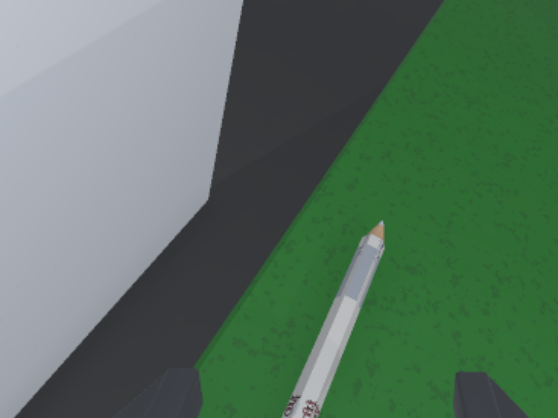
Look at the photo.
Q1. Do you think the spot at pixel x=336, y=210 or the pencil at x=330, y=344 is closer to the camera?
A1. pencil at x=330, y=344

Q2. Relative to the camera, is the spot at pixel x=444, y=236 farther off than the spot at pixel x=324, y=58? Write 1 for yes and 0 for no.
A2. 0

Q3. Estimate the true distance between the spot at pixel x=466, y=247 and the pencil at x=330, y=344. Give it in m. Digits only.
A3. 0.076

Q4. Which is more close to camera, the spot at pixel x=356, y=412 or the spot at pixel x=443, y=81?
A4. spot at pixel x=356, y=412

Q5. How much more depth does the spot at pixel x=17, y=227 have than the spot at pixel x=466, y=247? Give it in m. Digits only.
A5. 0.287

Q6. Find the real distance, not the image one, between the spot at pixel x=356, y=412 and the spot at pixel x=324, y=58. Give it in m. Digits only.
A6. 1.194

